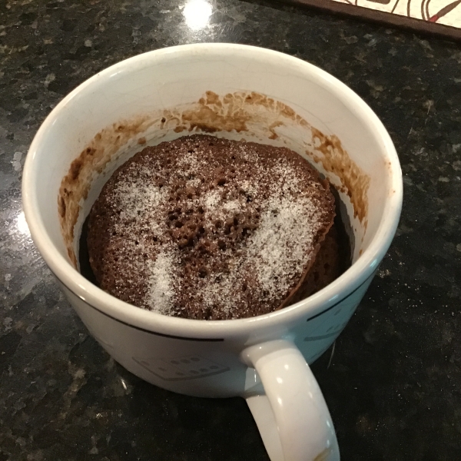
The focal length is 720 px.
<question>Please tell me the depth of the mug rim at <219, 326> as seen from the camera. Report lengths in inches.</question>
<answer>It's roughly 6.5 inches from the lens.</answer>
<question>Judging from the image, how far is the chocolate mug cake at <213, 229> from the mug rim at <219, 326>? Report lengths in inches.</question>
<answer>Roughly 2.3 inches in a straight line.</answer>
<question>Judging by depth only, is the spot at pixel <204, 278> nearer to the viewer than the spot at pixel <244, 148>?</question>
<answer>Yes.</answer>
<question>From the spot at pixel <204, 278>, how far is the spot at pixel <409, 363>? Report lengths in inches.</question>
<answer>Just about 2.9 inches.</answer>
